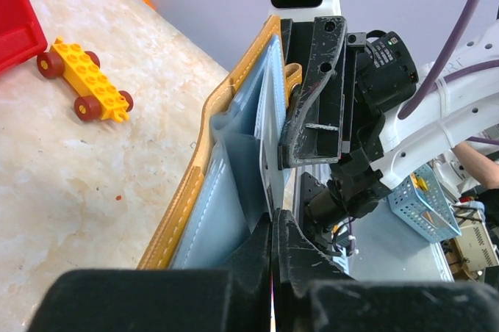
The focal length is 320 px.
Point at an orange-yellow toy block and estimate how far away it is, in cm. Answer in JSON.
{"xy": [102, 103], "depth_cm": 35.3}
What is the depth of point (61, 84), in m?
0.36
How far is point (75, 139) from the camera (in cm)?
33.7
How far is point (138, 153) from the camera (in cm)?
38.5
